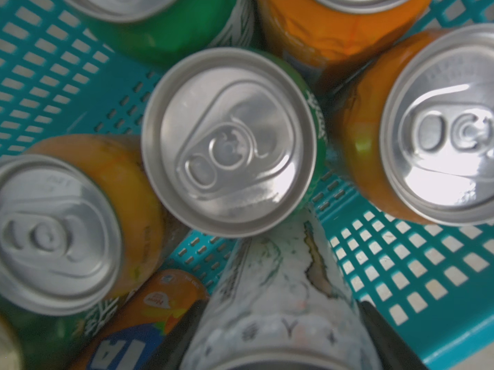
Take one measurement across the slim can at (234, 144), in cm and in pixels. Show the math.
Real span ≈ 5.1 cm
Opposite edges: (177, 64), (286, 216)
Span in pixels = √((286 - 177)² + (216 - 64)²) = 187 px
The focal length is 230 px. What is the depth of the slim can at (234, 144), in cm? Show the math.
Distance = focal length · real span / span in pixels = 230 · 5.1 / 187 = 6.3 cm
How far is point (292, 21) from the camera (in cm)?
7.1
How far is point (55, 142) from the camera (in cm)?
8.1
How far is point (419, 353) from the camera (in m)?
0.097
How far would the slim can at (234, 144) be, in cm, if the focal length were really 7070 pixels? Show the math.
Distance = focal length · real span / span in pixels = 7070 · 5.1 / 187 = 192.8 cm
